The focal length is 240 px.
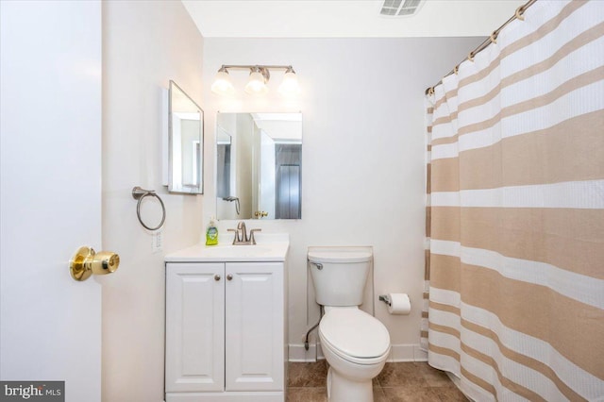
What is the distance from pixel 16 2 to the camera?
400 mm

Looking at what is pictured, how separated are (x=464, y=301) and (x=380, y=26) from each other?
6.11 feet

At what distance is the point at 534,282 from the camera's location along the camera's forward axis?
3.14 ft

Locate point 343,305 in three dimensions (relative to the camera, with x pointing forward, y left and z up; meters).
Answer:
(1.58, -0.28, -0.70)

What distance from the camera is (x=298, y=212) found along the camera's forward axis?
1758 mm

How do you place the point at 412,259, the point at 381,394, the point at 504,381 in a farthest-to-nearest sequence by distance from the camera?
the point at 412,259, the point at 381,394, the point at 504,381

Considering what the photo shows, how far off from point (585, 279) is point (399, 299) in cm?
103

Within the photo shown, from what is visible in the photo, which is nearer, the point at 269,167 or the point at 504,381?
the point at 504,381

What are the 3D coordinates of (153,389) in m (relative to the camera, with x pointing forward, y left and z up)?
(1.14, 0.72, -0.91)

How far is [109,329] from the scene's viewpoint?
34.7 inches

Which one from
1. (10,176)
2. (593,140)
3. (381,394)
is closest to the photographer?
(10,176)

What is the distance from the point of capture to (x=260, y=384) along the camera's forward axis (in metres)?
1.24

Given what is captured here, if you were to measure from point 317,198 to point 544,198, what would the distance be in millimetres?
1194

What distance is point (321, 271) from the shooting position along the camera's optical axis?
63.0 inches

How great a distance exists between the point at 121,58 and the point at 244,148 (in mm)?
898

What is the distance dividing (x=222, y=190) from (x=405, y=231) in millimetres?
1416

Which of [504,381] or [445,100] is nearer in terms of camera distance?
[504,381]

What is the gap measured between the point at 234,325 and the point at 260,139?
1248 mm

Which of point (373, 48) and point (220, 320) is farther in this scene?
point (373, 48)

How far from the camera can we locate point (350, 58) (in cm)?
178

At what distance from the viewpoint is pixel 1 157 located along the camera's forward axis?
374 millimetres

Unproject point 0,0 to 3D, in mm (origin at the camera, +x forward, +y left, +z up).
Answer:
(383, 490, 326)

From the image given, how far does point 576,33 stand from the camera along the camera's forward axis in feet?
2.62
